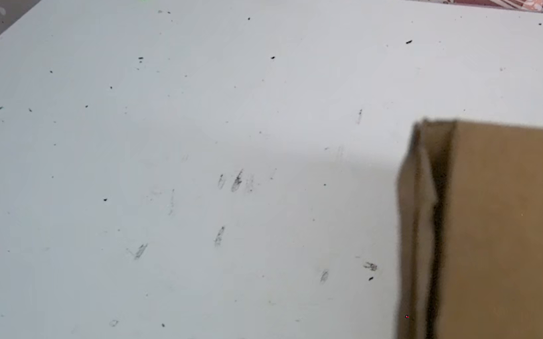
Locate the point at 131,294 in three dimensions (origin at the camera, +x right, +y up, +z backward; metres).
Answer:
(-0.065, -0.059, -0.250)

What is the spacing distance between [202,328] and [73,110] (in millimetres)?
194

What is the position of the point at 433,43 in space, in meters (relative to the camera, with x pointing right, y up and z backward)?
(0.128, 0.094, -0.344)

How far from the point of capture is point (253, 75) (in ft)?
1.162

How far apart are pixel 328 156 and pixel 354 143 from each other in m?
0.019

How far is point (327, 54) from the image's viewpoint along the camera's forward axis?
356 mm

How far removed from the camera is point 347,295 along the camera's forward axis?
0.718 ft

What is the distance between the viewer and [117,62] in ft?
1.291

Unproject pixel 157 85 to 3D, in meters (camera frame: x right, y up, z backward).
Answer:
(-0.073, 0.054, -0.365)

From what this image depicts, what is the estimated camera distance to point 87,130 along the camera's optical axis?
34.4 cm

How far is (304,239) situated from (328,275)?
2.7 cm

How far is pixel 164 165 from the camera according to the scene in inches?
12.13

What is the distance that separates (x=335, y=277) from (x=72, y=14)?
1.096 feet

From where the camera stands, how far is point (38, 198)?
1.016 feet

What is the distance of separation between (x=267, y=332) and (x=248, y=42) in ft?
0.767

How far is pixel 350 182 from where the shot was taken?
0.878 feet

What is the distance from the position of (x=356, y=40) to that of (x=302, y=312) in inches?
8.74

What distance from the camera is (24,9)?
1.768 feet
